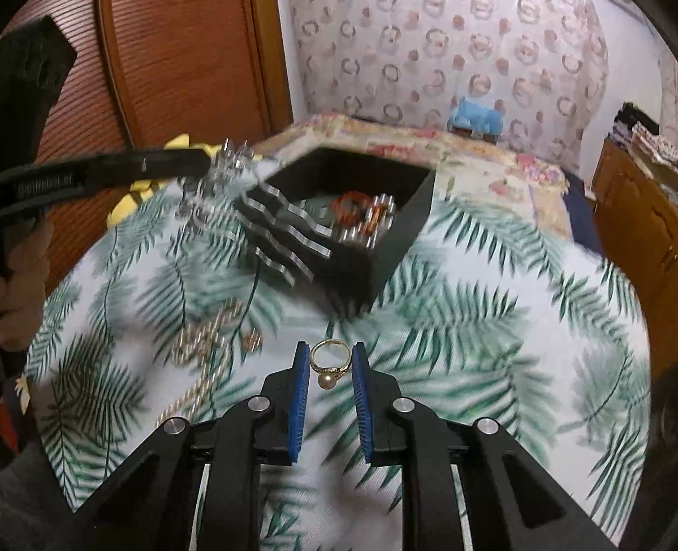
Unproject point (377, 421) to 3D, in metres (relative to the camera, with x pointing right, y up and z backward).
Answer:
(0.012, -0.043, -0.073)

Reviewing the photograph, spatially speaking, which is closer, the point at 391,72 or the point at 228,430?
the point at 228,430

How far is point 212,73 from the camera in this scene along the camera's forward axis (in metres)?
0.840

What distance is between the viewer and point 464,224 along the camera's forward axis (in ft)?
0.832

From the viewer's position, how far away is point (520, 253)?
0.223 m

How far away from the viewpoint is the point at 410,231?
21.6 centimetres

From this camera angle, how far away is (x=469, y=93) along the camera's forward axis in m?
1.444

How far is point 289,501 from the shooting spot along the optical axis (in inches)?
4.46

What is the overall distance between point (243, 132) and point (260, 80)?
0.988ft

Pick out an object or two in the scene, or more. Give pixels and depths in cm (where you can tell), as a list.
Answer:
- black jewelry box [404, 237]
- gold pearl ring [329, 366]
- palm-leaf bedspread [489, 322]: 17.9 cm

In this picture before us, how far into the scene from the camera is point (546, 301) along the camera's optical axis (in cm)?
18.5

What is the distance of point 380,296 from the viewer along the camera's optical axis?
20.4 cm

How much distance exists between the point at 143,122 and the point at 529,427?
1.167m

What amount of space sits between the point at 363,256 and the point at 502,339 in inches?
4.61

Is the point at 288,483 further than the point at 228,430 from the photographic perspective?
Yes

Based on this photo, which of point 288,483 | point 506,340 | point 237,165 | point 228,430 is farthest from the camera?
point 506,340

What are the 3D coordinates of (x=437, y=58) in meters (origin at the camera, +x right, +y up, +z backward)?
(0.680, 1.481, -1.363)

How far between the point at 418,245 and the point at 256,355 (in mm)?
162
